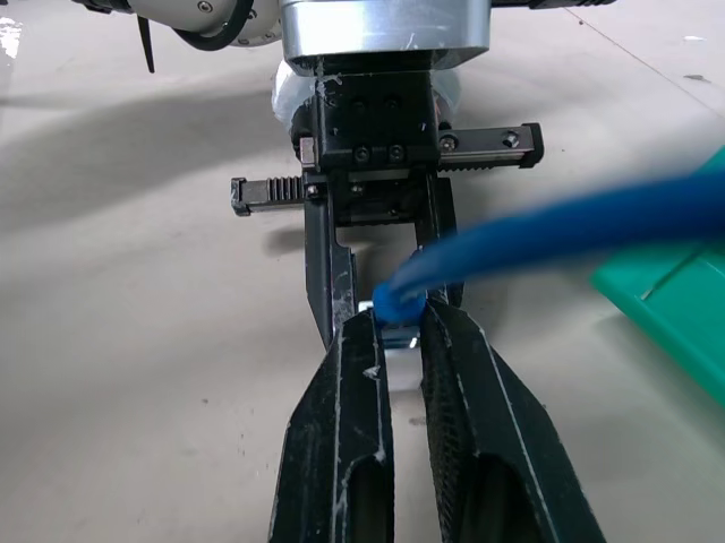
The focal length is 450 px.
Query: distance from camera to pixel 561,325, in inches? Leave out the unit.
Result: 5.7
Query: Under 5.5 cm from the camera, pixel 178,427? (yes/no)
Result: no
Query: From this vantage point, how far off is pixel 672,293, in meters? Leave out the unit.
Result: 0.124
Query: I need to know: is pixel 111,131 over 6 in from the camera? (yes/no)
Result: yes
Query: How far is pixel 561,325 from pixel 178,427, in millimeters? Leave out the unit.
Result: 124
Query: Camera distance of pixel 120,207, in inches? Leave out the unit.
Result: 7.5
